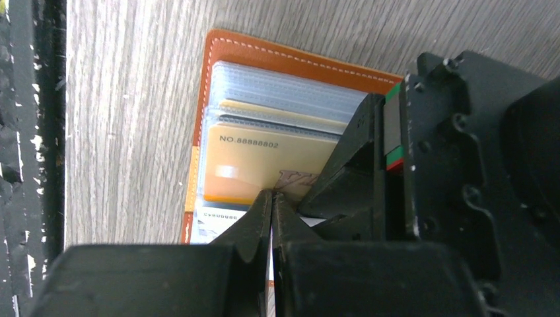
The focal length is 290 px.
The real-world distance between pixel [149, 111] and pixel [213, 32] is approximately 5 centimeters.
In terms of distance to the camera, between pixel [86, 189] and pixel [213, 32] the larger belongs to pixel [86, 189].
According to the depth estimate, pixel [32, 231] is 16 centimeters from the camera.
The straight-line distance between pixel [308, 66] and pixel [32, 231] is 18 centimeters.
